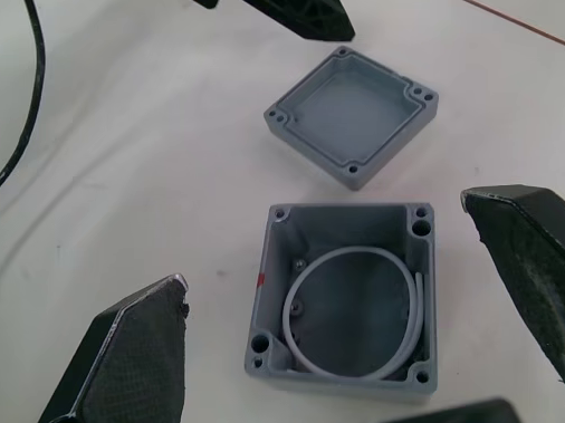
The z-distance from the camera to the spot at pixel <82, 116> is 314 millimeters.
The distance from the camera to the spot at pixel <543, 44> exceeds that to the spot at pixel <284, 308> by 101 millimeters.
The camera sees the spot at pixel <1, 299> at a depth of 256 millimeters.
